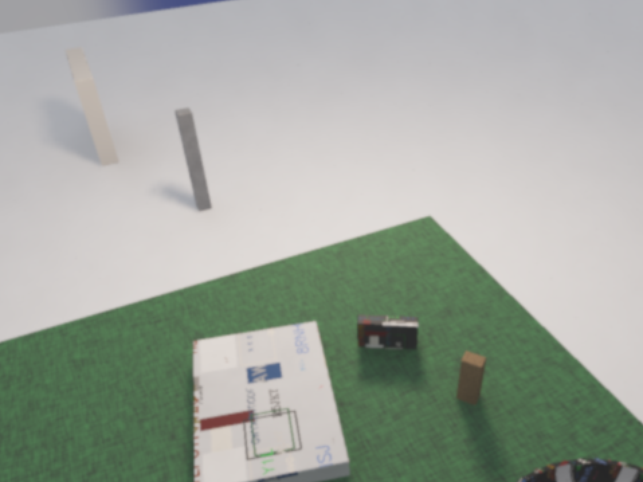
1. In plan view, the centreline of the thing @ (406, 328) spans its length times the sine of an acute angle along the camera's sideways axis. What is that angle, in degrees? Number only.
80
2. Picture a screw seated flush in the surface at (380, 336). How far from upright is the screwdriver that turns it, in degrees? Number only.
90
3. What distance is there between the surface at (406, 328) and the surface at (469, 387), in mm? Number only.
101
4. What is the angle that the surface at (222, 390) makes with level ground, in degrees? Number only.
0
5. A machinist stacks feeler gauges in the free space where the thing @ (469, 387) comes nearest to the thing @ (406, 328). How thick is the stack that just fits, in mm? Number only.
74
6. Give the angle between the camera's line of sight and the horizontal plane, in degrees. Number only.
36
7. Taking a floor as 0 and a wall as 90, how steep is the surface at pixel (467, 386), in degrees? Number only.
90
